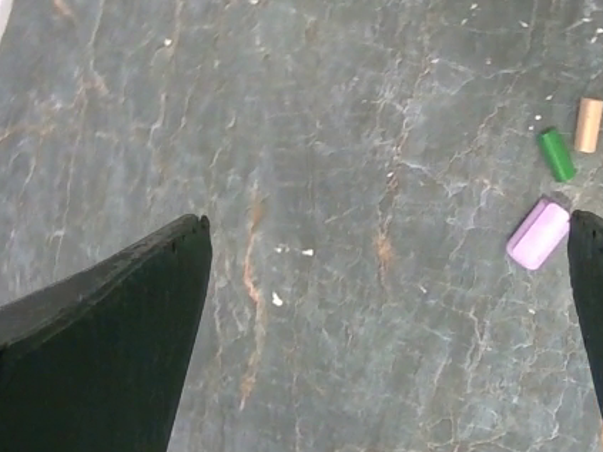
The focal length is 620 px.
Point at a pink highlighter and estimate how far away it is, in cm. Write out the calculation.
Position in the image: (542, 231)
Edges: (518, 263), (560, 207)
Size in pixels = √((560 − 518)² + (263 − 207)²) = 70 px
Physical size ≈ 4.2 cm
Distance from the camera = focal length × physical size ÷ size in pixels = 620 × 4.2 ÷ 70 = 37.2 cm
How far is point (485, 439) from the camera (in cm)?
40.8
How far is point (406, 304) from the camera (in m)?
0.415
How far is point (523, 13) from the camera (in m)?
0.364
